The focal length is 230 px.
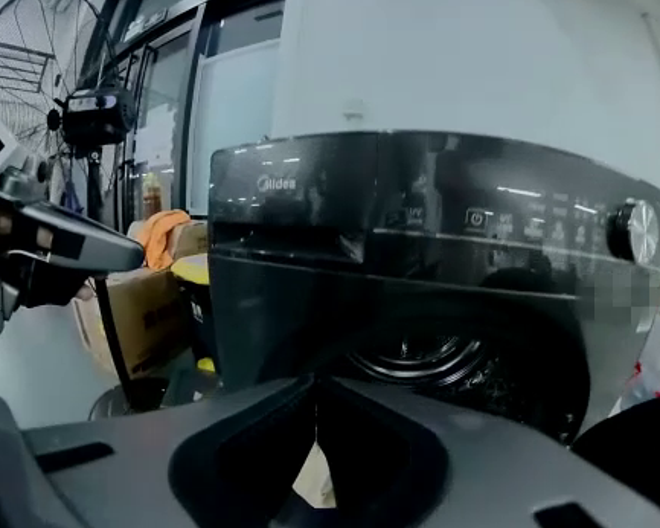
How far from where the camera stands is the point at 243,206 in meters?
0.252

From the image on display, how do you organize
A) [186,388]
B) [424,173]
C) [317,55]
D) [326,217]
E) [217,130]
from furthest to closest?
1. [217,130]
2. [317,55]
3. [186,388]
4. [326,217]
5. [424,173]

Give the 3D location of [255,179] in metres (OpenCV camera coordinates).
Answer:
(-0.082, -0.094, 0.240)

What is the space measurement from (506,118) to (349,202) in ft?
3.369

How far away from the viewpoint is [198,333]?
90.1 cm

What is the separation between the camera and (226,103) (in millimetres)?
1346

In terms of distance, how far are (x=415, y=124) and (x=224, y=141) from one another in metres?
1.244

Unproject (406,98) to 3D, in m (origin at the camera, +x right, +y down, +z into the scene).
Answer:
(0.317, -0.676, 0.813)

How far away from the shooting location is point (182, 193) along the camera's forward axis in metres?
1.503

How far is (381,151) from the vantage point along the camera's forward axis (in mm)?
197

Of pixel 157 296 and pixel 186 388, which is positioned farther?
pixel 157 296

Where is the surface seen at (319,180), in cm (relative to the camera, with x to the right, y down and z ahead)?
(-1.0, -8.1, 21.9)

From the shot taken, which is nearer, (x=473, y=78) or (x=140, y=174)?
(x=473, y=78)

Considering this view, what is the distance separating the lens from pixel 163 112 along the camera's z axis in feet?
4.754

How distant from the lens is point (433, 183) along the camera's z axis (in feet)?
0.622

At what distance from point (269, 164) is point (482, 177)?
8.17 inches

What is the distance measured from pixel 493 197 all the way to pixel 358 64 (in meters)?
1.028

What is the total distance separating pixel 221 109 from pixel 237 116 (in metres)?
0.165

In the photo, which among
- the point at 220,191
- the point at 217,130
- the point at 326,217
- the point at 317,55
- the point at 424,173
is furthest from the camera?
the point at 217,130

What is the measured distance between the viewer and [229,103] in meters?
1.340

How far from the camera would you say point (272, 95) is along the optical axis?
1.263 meters

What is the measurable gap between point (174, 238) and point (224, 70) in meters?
1.309

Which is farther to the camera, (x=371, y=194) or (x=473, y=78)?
(x=473, y=78)
